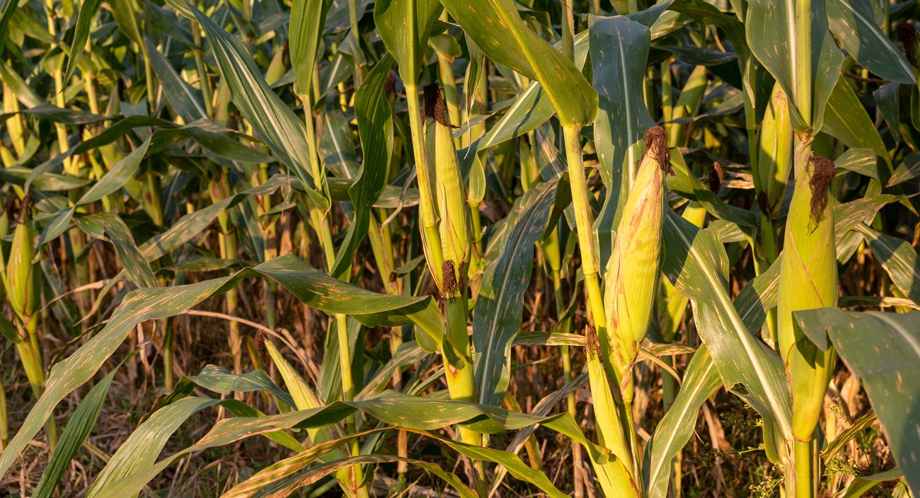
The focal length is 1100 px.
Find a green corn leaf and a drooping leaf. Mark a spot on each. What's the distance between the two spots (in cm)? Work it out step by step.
Green corn leaf: at (618, 113), depth: about 116.1 cm
Drooping leaf: at (726, 326), depth: about 112.7 cm
Offset in the image plane: about 24.6 cm
Depth offset = 116.1 - 112.7 = 3.4 cm
Straight-line distance = sqrt(offset in the image plane^2 + depth offset^2) = sqrt(24.6^2 + 3.4^2) = 24.8 cm
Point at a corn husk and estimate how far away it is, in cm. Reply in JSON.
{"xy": [808, 288], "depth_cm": 100.6}
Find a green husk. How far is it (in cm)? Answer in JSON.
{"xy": [637, 262], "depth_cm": 104.2}
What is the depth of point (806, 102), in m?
1.08
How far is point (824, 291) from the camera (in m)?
1.00
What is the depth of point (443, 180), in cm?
110.8
